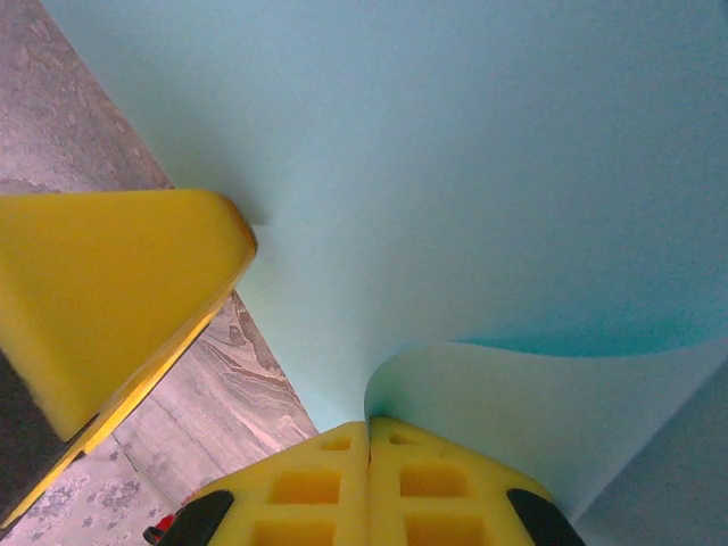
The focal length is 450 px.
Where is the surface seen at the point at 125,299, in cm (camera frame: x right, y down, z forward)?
(-3.5, 0.4, 6.5)

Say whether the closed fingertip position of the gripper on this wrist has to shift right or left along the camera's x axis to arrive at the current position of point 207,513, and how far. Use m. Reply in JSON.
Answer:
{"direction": "left", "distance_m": 0.022}

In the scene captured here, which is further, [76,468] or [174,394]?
[76,468]

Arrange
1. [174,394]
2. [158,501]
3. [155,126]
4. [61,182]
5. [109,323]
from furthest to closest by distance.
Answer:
[158,501] > [174,394] > [61,182] > [155,126] > [109,323]

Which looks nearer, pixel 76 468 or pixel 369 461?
pixel 369 461

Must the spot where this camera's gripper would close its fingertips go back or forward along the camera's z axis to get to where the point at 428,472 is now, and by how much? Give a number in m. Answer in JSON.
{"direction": "back", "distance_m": 0.022}

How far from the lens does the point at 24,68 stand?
13.2 centimetres

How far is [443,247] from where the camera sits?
0.059 meters

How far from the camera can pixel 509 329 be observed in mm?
58

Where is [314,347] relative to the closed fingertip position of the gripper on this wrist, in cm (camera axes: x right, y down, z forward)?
(-1.2, -1.9, 0.3)

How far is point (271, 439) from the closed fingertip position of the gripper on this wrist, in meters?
0.066

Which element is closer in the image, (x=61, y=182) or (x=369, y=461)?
(x=369, y=461)

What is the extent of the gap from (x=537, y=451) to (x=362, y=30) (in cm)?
6.2

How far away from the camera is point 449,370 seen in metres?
0.070

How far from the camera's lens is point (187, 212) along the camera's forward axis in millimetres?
75

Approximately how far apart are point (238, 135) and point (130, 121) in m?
0.043

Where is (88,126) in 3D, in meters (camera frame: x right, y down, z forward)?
(-0.076, -0.040, 0.121)

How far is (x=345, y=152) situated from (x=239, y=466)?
0.179 m

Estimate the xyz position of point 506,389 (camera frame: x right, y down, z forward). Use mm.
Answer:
(20, 17, 64)

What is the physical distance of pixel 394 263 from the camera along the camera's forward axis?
6.7 cm

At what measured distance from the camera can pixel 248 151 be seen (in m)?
0.077

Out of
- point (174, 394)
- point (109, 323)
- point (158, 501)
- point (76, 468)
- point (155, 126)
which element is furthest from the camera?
point (158, 501)

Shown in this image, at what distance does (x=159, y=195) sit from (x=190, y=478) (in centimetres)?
30.3

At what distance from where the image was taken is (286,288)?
92mm

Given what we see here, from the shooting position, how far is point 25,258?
0.189 ft

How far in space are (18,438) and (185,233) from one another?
0.118 feet
